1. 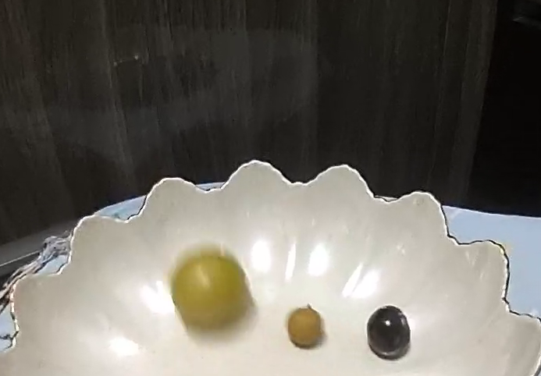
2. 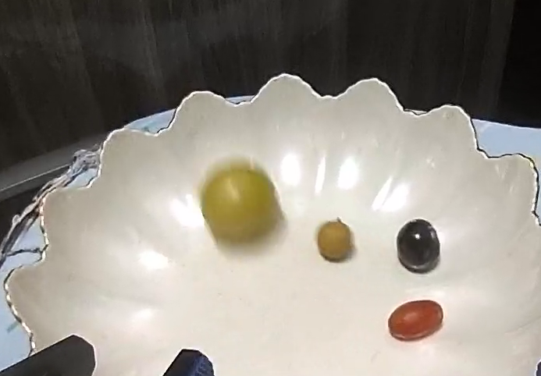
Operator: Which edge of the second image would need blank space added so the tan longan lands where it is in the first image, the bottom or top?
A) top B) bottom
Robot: A) top
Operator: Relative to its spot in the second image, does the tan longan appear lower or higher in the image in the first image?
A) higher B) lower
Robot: B) lower
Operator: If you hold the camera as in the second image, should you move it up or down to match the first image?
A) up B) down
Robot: A) up
